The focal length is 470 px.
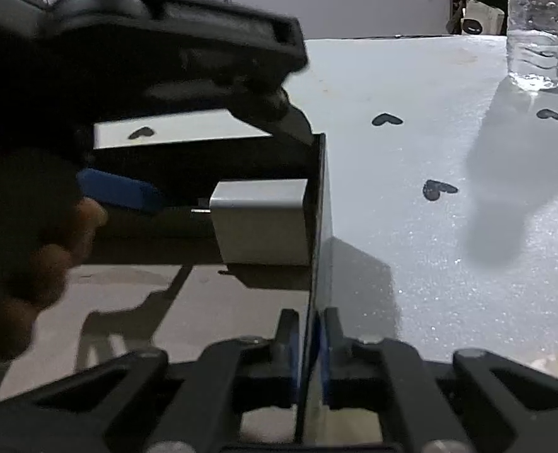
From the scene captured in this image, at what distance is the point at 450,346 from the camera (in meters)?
0.205

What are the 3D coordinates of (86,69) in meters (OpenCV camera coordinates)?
(-0.057, -0.045, 0.125)

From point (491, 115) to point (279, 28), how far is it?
303mm

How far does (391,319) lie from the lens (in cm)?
22.5

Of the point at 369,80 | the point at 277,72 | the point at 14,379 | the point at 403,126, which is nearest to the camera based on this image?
the point at 277,72

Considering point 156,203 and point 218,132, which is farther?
point 218,132

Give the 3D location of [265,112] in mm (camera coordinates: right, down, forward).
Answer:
(-5, -43, 175)

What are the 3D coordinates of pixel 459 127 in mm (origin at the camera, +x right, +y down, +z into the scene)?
(153, -83, 372)

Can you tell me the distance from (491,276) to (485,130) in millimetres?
177

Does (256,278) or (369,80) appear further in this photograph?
(369,80)

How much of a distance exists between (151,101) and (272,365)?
0.336ft

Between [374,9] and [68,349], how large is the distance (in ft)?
3.649

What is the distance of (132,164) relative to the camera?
0.267m

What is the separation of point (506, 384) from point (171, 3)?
0.427 feet

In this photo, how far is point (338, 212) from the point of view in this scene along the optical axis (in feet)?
0.984

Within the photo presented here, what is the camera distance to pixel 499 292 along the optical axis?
0.226 m

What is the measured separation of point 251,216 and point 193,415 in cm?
18.1

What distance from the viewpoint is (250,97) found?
16.7cm

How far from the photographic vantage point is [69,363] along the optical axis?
22.3 cm

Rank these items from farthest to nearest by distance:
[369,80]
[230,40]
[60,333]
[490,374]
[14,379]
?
[369,80] > [60,333] > [14,379] > [230,40] > [490,374]

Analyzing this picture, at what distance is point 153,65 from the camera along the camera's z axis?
0.443 feet

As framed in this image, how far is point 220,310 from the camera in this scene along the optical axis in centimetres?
24.2

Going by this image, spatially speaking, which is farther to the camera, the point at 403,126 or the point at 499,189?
the point at 403,126
